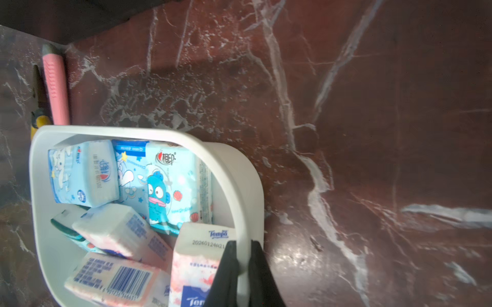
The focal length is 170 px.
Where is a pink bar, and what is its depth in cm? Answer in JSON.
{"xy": [55, 77], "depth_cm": 23.9}
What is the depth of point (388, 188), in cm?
11.6
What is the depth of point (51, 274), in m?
0.18
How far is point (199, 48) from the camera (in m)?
0.16
